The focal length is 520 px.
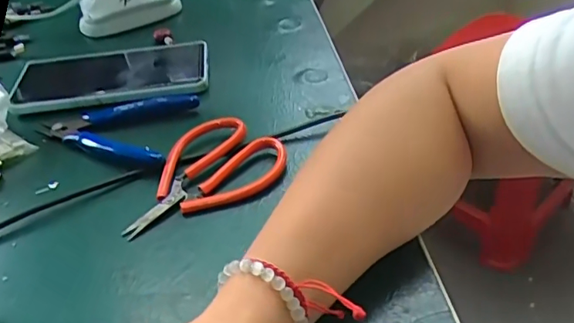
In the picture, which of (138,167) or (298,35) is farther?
(298,35)

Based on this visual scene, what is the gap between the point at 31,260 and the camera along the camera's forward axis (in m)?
0.312

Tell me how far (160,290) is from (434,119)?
17.5cm

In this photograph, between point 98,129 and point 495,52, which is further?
point 98,129

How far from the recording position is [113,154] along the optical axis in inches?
14.73

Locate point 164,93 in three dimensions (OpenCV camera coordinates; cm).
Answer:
(-9.9, -5.4, 41.9)

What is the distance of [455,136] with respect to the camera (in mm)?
288

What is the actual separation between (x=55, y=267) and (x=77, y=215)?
0.138 feet

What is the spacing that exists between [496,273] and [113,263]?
1.074 meters

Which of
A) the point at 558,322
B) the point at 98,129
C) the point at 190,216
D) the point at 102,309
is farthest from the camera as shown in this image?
the point at 558,322

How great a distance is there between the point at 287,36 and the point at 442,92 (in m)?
0.245

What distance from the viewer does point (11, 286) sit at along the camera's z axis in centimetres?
29.8

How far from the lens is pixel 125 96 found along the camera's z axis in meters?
0.424

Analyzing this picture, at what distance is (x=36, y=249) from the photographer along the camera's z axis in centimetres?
31.8

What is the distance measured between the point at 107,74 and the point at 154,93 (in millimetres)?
58

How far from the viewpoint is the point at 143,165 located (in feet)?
1.188

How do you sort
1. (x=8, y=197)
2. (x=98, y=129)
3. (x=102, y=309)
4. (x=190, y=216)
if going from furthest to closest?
(x=98, y=129), (x=8, y=197), (x=190, y=216), (x=102, y=309)

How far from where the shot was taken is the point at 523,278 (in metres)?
1.161

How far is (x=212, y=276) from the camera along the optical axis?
282 millimetres

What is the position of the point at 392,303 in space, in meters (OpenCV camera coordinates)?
(0.053, 0.071, 0.260)

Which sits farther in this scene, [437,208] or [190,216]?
[190,216]

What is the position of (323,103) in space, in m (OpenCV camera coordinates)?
(0.029, -0.045, 0.406)

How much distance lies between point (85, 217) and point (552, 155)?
276 mm
